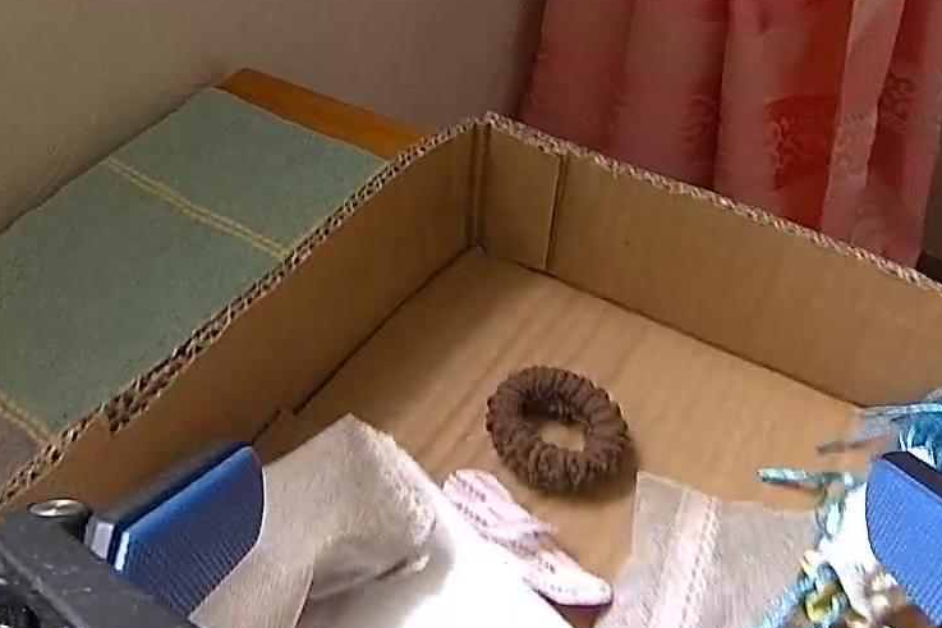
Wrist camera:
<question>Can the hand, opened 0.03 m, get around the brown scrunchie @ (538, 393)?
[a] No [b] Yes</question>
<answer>a</answer>
